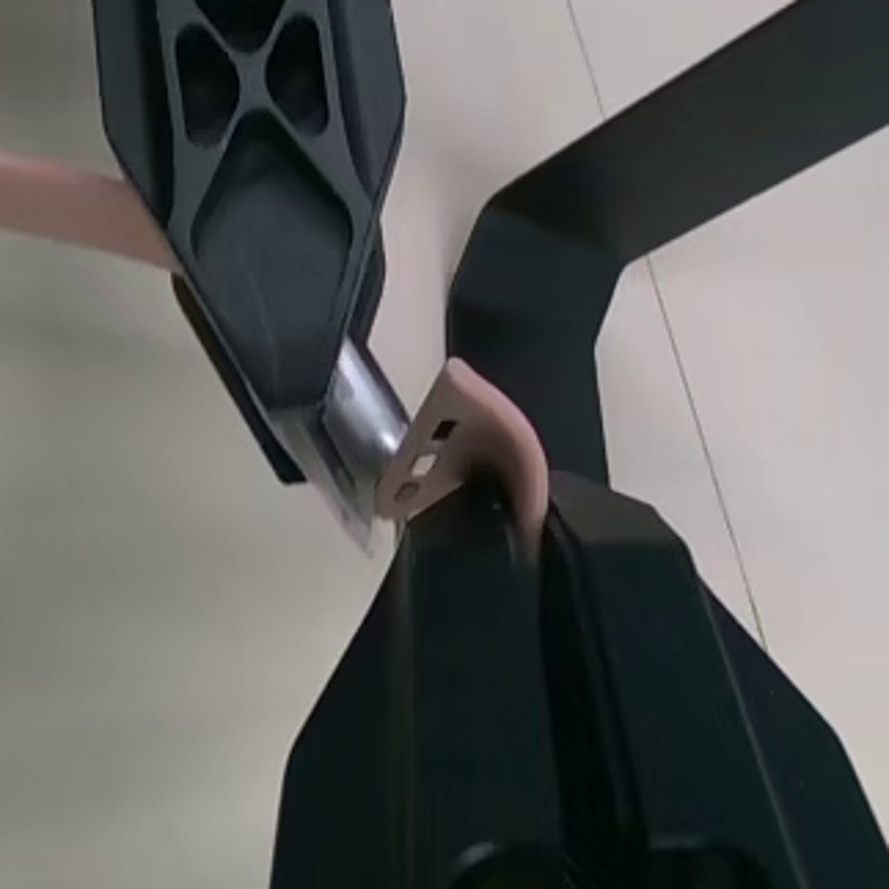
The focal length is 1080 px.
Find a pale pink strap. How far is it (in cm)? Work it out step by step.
Pixel: (469, 430)
Opposite edges: (406, 437), (545, 460)
Size in the image = √((545 − 406)² + (460 − 437)²) = 141 px
Physical size ≈ 1.1 cm
Distance = focal length × physical size ÷ size in the image = 1080 × 1.1 ÷ 141 = 8.4 cm
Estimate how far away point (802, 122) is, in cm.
24.4
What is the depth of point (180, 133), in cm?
9.7
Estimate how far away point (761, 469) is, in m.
0.342
